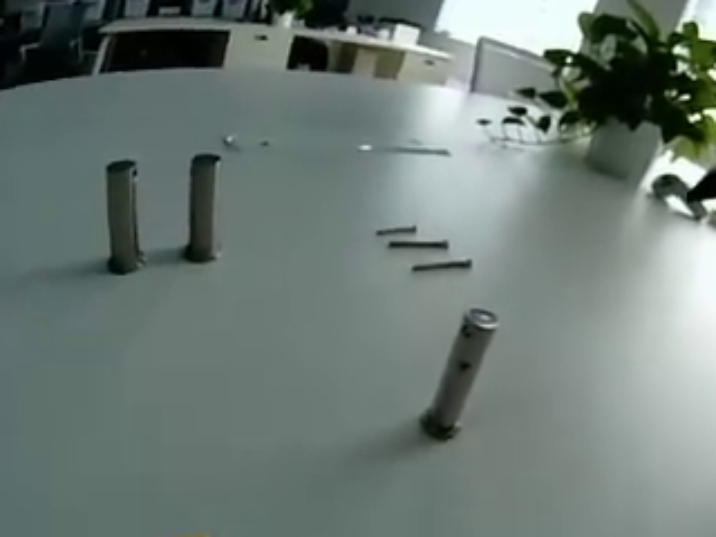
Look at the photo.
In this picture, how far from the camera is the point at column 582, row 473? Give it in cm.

19.1

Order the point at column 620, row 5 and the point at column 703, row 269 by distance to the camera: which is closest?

point at column 703, row 269

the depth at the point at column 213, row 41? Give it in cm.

319.0

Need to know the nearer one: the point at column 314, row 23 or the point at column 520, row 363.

point at column 520, row 363

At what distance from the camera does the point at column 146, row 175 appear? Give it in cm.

41.0

